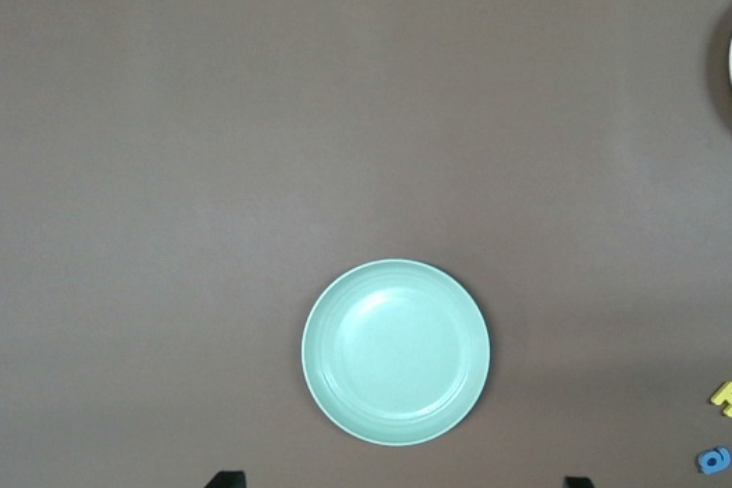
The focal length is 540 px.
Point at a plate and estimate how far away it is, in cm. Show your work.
Location: (396, 342)
Endpoints: (302, 352), (489, 352)
Span in the image = 489 - 302 = 187 px
True span ≈ 19.9 cm
Distance = focal length · true span / span in the image = 540 · 19.9 / 187 = 57.5 cm
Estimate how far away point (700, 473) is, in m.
0.605
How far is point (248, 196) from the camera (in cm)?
58.6
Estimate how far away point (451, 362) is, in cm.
58.9
